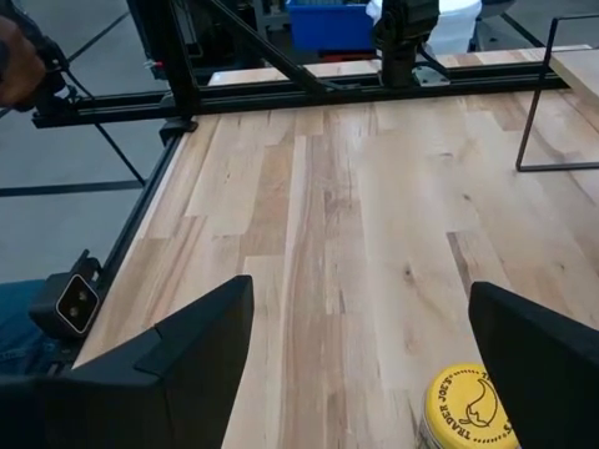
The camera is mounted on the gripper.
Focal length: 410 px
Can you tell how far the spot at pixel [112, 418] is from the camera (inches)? 2 inches
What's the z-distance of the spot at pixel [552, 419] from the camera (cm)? 7 centimetres
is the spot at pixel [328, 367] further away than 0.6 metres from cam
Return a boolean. false
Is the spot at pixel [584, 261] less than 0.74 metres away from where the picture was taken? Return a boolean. true
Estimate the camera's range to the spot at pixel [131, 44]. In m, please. 3.49 metres
